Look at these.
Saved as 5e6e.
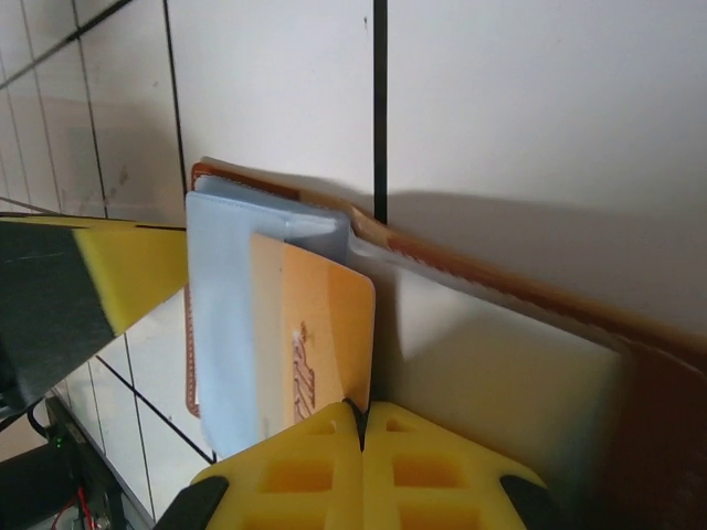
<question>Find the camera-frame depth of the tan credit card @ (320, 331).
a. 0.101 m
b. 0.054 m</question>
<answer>a</answer>
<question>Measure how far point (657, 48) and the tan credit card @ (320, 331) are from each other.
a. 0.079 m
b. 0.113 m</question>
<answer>a</answer>
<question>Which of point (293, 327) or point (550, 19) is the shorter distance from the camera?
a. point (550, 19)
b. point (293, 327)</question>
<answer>a</answer>
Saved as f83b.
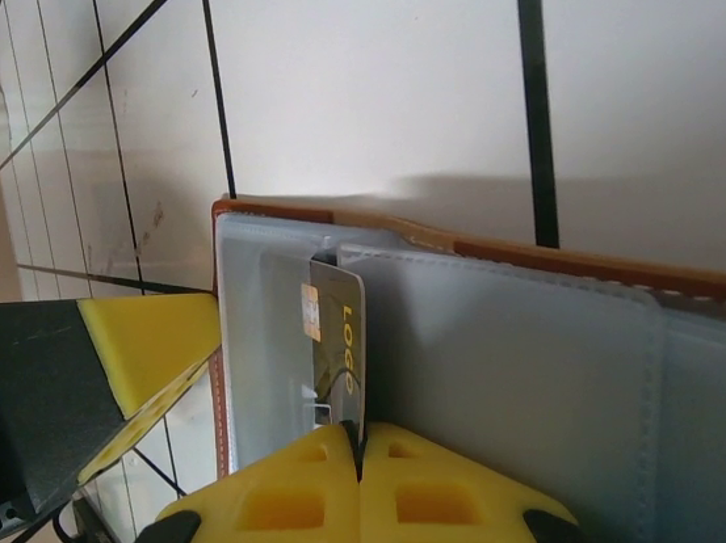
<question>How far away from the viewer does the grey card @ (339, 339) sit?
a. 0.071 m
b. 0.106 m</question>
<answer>b</answer>
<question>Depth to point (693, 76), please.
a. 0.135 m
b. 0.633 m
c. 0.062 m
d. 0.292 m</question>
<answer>c</answer>
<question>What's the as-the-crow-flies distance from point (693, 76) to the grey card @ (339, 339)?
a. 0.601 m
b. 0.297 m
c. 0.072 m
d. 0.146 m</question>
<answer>c</answer>
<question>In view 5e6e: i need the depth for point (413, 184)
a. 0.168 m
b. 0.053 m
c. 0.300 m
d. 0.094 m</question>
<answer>d</answer>
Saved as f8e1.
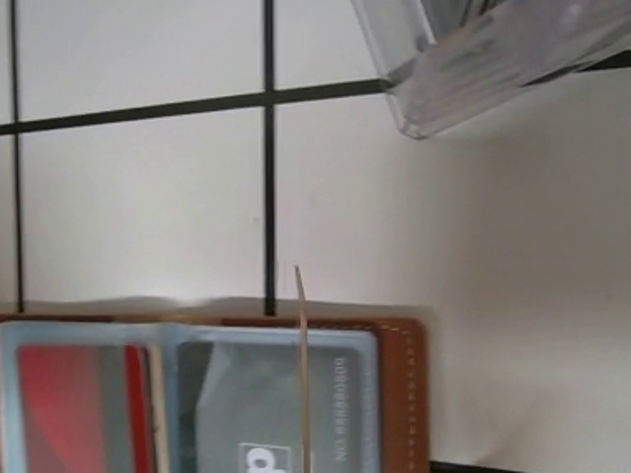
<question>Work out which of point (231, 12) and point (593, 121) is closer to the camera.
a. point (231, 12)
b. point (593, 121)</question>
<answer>b</answer>
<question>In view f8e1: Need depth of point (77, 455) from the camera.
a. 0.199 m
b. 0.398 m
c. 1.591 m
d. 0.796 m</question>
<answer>a</answer>
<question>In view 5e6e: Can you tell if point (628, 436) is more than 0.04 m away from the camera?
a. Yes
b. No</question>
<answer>a</answer>
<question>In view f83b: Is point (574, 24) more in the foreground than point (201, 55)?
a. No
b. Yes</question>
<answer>b</answer>
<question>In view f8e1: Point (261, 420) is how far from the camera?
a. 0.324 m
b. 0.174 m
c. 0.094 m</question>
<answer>b</answer>
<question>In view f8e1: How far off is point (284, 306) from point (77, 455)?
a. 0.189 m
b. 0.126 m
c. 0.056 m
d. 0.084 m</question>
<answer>d</answer>
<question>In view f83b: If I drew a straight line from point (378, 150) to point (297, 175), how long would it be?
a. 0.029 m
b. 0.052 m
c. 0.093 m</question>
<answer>a</answer>
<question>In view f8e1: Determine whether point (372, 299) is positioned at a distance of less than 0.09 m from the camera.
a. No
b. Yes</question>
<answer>a</answer>
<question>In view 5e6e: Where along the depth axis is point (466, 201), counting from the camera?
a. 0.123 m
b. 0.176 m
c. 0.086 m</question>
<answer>c</answer>
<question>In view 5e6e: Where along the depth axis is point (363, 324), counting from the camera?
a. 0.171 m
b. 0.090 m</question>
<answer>b</answer>
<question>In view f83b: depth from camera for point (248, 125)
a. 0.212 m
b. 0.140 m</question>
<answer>b</answer>
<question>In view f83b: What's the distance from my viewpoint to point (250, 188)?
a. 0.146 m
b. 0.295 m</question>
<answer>a</answer>
